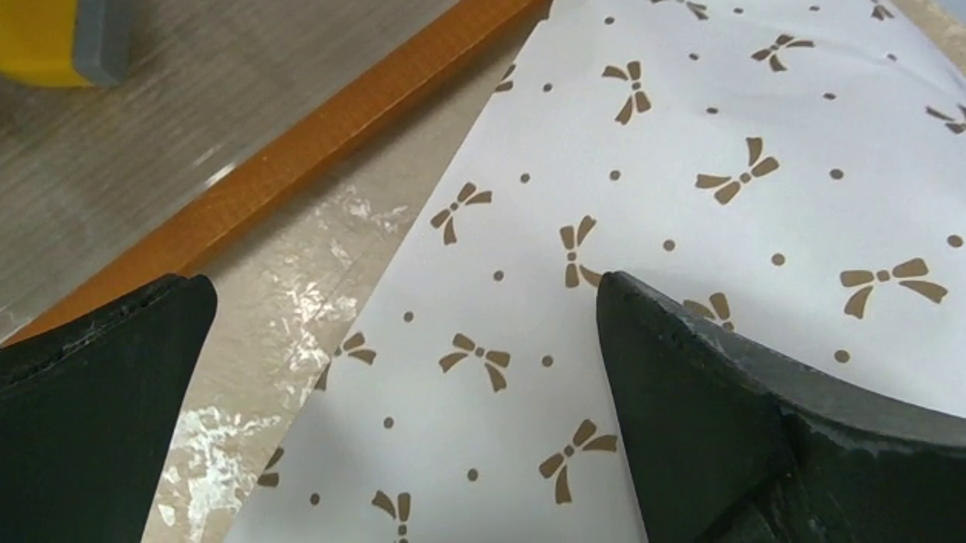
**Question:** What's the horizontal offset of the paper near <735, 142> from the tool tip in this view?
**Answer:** 7.9 cm to the right

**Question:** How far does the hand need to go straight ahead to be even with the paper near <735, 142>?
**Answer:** About 2.9 cm

